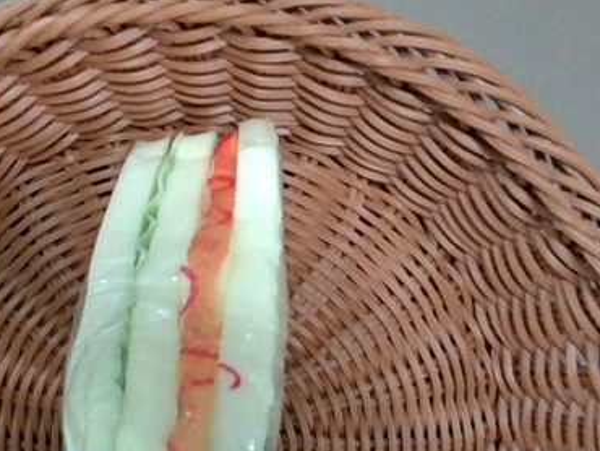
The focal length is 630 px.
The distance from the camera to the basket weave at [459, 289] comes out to 227 millimetres.
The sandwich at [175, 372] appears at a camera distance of 134 millimetres.
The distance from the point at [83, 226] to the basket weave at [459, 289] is 132 millimetres.
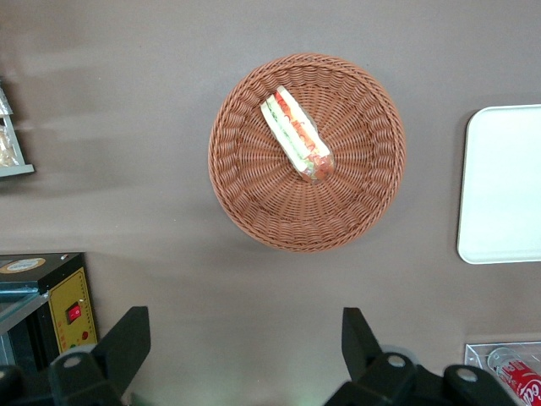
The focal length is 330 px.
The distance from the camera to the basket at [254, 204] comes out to 545 millimetres.
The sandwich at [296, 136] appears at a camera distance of 433 millimetres.
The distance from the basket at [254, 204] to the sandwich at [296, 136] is 155 millimetres.
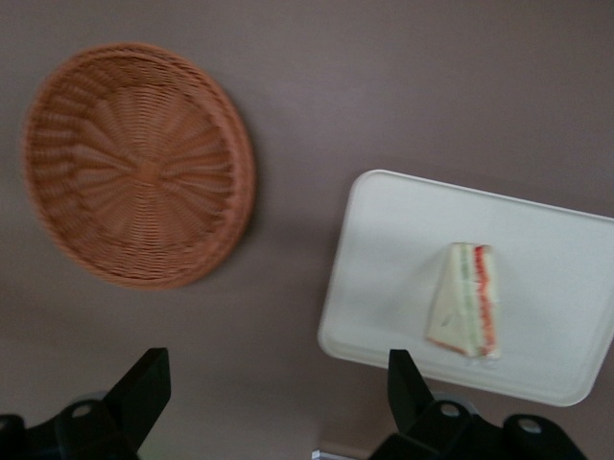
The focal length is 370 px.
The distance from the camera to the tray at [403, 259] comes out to 493 millimetres.
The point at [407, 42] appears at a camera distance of 443 millimetres.
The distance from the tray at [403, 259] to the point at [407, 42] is 267 millimetres.
